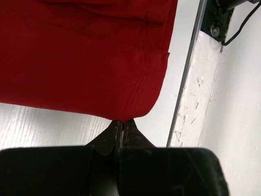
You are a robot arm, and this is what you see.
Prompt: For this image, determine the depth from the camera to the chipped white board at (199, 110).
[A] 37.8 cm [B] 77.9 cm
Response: A

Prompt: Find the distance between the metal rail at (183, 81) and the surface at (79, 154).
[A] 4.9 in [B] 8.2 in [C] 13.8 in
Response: C

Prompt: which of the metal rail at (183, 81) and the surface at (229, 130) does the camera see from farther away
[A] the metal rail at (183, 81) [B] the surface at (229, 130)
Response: B

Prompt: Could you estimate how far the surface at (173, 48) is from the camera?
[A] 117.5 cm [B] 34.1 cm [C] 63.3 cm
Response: B

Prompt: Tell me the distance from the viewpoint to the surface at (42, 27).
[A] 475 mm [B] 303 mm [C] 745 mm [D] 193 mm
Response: D

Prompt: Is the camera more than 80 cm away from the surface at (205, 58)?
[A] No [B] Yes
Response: A

